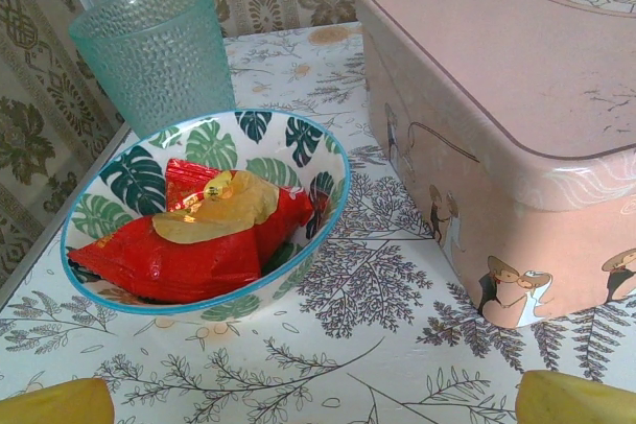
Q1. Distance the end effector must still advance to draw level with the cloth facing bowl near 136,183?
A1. 5.0 inches

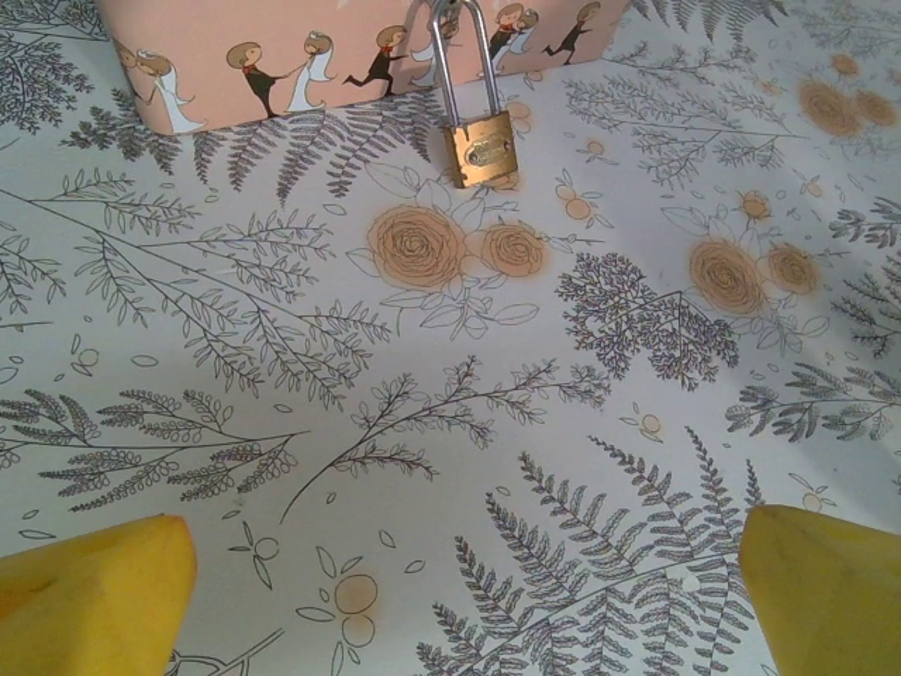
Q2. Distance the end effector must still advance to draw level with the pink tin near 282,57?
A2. 6.4 inches

